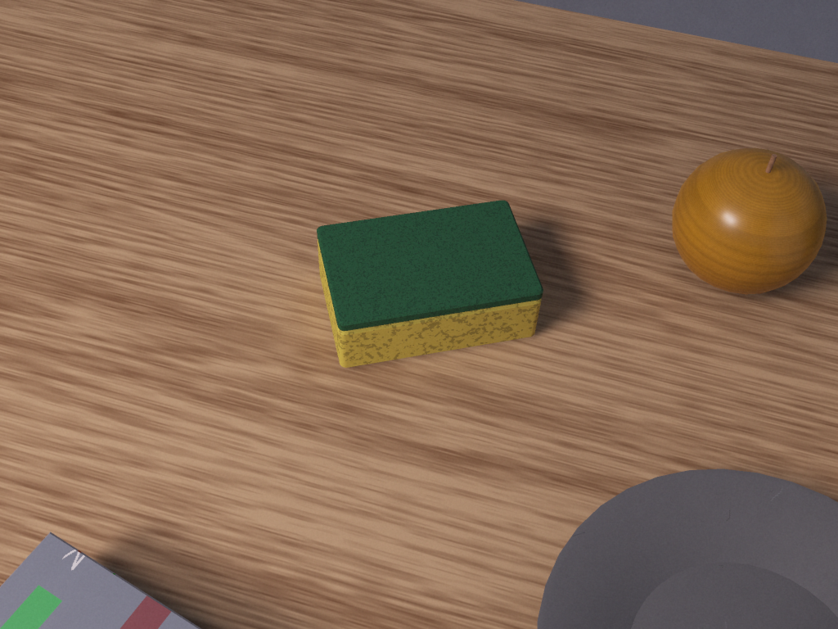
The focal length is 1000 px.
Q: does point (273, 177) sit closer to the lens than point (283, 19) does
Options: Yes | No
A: Yes
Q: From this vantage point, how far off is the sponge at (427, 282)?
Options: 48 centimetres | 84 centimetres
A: 48 centimetres
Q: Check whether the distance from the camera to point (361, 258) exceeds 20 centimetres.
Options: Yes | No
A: Yes
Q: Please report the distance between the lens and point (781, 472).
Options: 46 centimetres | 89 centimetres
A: 46 centimetres
